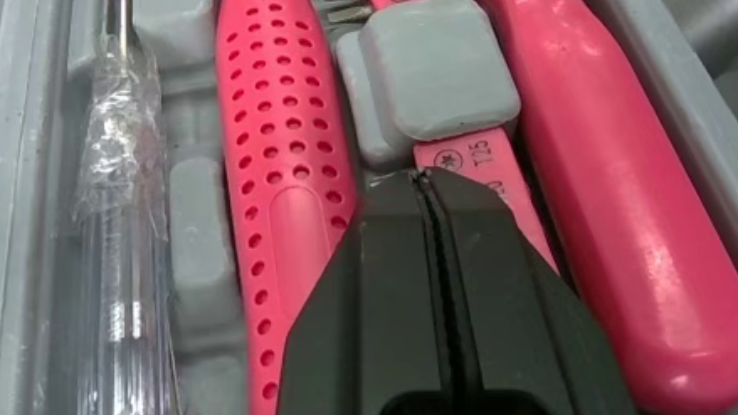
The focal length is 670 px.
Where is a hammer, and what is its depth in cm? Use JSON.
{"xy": [289, 168], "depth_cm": 10.8}
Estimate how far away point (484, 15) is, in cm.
12.9
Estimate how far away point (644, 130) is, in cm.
10.5
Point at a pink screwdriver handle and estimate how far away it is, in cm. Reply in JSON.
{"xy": [663, 289], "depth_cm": 9.0}
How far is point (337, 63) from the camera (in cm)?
13.0
